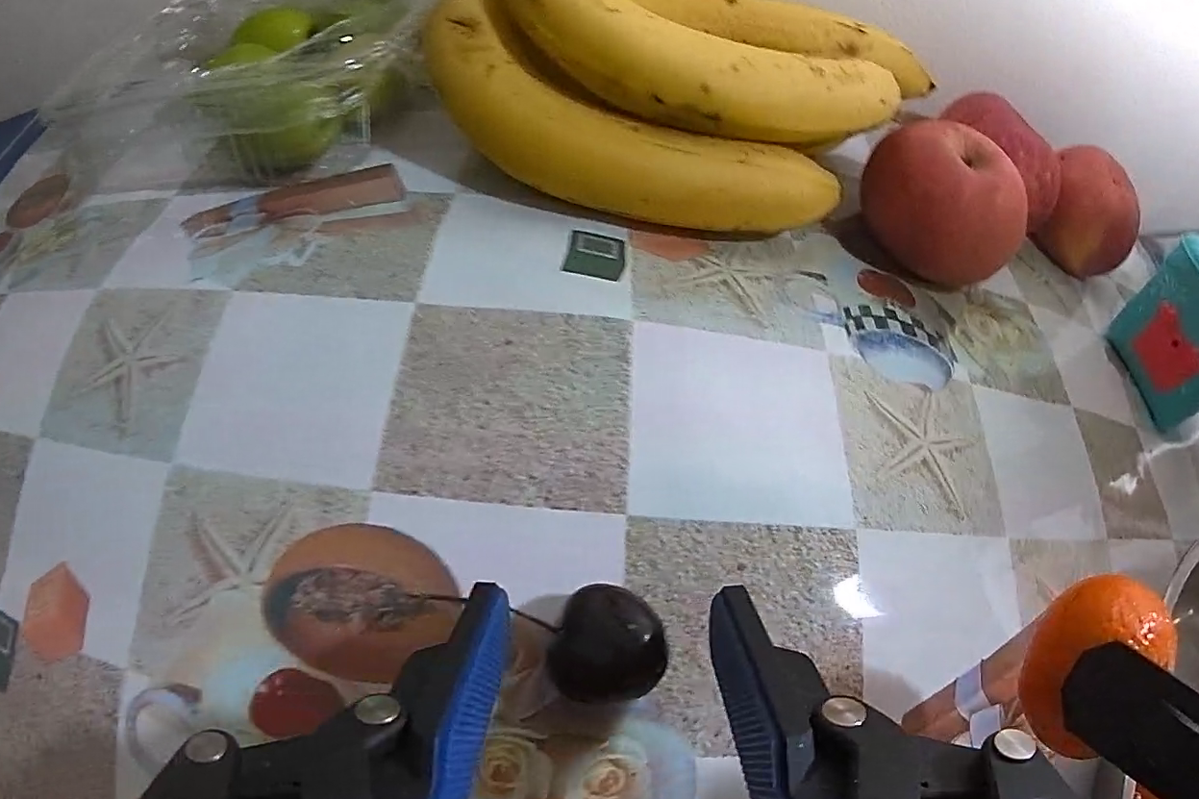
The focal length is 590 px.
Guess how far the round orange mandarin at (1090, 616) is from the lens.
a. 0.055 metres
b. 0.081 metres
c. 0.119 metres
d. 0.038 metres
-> b
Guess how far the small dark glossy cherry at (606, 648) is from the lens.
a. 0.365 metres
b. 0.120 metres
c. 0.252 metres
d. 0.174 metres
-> b
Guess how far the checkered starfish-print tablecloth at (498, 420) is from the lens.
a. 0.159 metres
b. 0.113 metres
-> a
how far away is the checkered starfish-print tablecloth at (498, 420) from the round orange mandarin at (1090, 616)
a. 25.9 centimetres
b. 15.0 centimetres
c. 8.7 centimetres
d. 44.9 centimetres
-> b
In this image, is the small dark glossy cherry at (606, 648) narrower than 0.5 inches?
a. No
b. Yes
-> a
